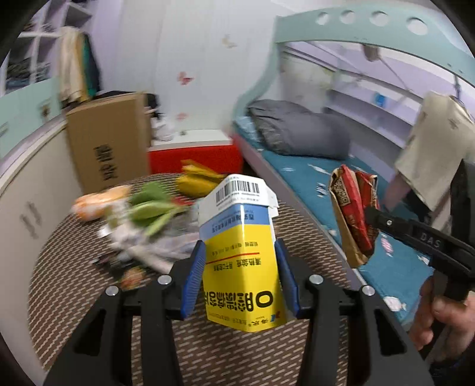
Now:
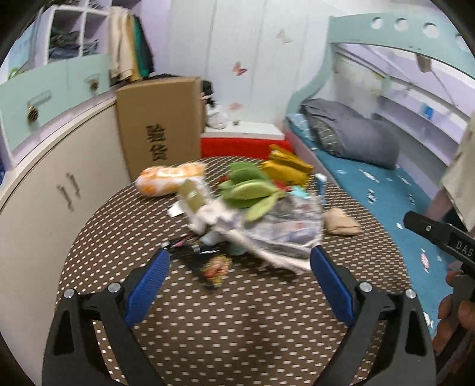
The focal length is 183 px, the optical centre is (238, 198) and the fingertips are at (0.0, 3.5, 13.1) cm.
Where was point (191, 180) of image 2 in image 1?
[108, 206]
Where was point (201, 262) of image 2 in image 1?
[118, 274]
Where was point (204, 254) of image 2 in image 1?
[120, 268]
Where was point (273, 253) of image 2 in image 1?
[169, 264]
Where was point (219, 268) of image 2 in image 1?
[129, 280]
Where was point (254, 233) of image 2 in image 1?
[156, 247]
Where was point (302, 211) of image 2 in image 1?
[196, 224]
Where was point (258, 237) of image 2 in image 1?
[156, 251]
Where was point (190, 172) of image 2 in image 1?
[115, 196]
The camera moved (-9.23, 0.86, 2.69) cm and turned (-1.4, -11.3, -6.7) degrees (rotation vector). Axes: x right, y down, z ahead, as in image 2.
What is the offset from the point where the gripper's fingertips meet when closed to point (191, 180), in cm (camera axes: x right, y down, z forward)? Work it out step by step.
Match in image 1: (108, 206)
Lens distortion: too large to triangulate
Depth by eye ~ 25.7 cm
Right of the camera ~ -6.8 cm
Down from the camera ~ -2.5 cm
Offset = (right, down, depth) - fingertips = (-6.8, -2.5, 25.7) - (0.0, 3.5, 13.1) = (-6.8, -6.0, 12.6) cm
Would the fingertips close on that exact spot? no
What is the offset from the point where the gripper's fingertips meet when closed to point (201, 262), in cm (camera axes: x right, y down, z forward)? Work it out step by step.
Match in image 1: (118, 274)
Lens distortion: too large to triangulate
Depth by eye ~ 20.3 cm
Right of the camera ~ -4.4 cm
Down from the camera ~ 7.5 cm
Offset = (right, down, depth) - fingertips = (-4.4, 7.5, 20.3) - (0.0, 3.5, 13.1) = (-4.4, 4.0, 7.2) cm
Would the fingertips close on that exact spot? no
